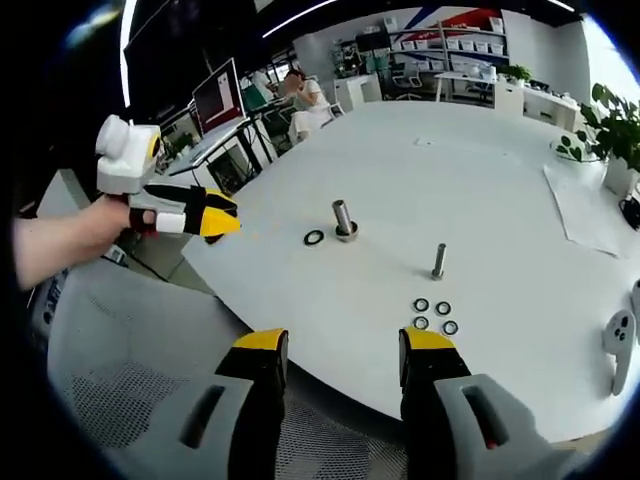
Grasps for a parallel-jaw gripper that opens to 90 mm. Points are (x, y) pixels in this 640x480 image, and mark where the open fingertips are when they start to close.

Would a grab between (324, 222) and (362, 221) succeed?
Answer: Yes

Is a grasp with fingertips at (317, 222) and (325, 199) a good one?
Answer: No

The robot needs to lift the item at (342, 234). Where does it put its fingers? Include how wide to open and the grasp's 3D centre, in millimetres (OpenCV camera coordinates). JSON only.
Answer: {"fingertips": [[325, 230], [360, 209]], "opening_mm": 64, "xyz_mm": [12, -28, 318]}

